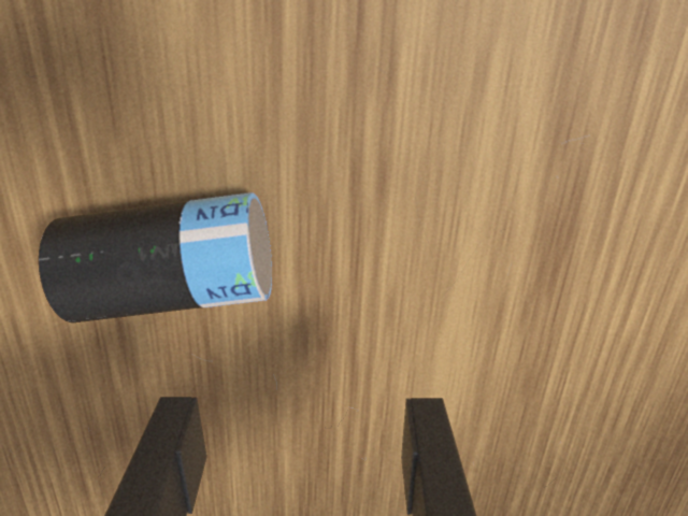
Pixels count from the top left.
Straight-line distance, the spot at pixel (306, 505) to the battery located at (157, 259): 6 inches.
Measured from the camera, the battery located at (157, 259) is 6 inches away.
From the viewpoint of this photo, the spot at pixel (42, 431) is 9 inches away.
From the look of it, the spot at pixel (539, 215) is 7 inches from the camera.
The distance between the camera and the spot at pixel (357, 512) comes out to 10 inches.
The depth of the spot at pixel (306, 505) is 10 inches.
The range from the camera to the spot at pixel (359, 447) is 9 inches.
